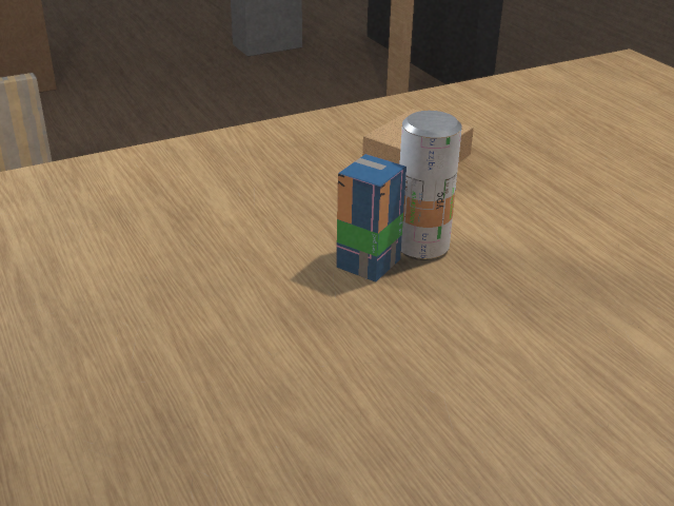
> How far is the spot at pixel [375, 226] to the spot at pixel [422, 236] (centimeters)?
6.5 cm.
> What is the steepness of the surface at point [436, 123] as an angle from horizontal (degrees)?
0°.
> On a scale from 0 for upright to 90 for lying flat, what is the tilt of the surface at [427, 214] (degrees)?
0°.
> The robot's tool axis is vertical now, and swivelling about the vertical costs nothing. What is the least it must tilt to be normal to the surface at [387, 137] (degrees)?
1°.
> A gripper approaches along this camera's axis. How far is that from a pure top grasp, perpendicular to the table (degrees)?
57°.
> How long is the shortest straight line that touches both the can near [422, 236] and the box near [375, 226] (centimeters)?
0.6 cm.
